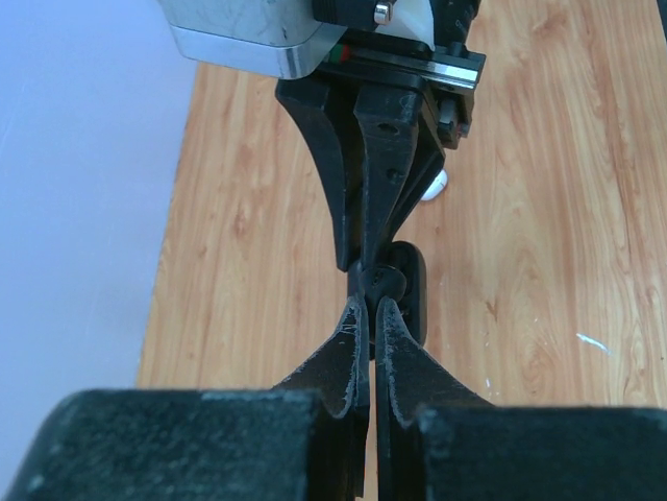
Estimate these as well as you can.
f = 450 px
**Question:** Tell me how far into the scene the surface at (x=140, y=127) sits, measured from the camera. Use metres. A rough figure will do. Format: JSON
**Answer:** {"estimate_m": 0.72}

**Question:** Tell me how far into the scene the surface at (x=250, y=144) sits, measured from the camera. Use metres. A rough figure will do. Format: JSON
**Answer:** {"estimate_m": 0.71}

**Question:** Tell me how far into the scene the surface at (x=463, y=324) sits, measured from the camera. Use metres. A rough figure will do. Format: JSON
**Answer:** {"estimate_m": 0.46}

